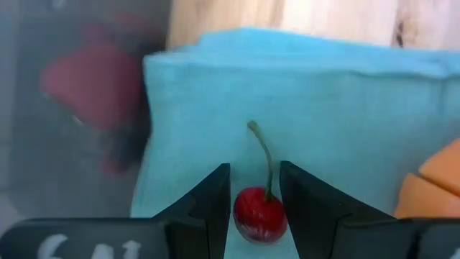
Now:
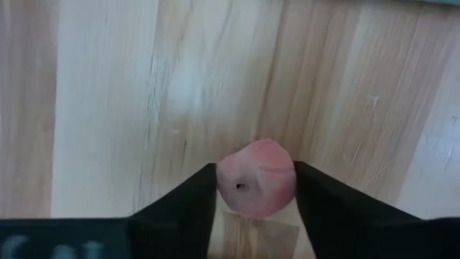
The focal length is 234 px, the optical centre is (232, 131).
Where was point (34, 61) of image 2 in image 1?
out of view
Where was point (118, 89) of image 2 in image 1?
out of view
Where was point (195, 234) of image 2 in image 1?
on the gripper
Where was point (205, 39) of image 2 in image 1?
out of view
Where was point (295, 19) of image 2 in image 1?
out of view
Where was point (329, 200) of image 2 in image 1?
on the gripper
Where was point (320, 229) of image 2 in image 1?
on the gripper
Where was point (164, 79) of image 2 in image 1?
out of view
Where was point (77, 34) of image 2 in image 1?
out of view
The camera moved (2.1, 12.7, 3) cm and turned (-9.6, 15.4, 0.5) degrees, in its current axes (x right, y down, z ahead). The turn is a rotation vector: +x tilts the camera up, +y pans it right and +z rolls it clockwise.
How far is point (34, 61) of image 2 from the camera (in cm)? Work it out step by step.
In image 1: out of view, so can't triangulate
Depth by eye ≈ 11.1 cm
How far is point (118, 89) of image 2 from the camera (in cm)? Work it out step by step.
In image 1: out of view, so can't triangulate
Depth by eye ≈ 11.2 cm
